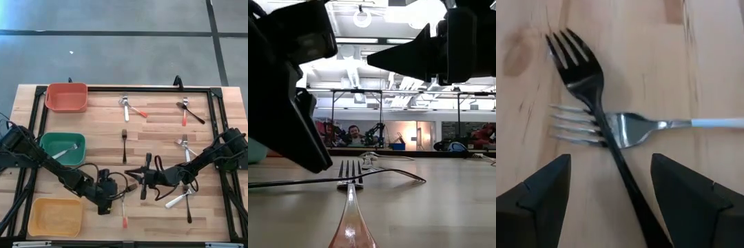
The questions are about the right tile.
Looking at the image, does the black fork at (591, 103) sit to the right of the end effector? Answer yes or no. no
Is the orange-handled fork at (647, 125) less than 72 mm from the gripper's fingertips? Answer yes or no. yes
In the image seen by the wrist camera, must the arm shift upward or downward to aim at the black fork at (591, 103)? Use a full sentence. To point straight at the black fork at (591, 103), the robot's hand shifts in its camera picture up.
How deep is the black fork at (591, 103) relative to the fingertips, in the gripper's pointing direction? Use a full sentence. To be level with the black fork at (591, 103), the gripper must still advance 31 mm.
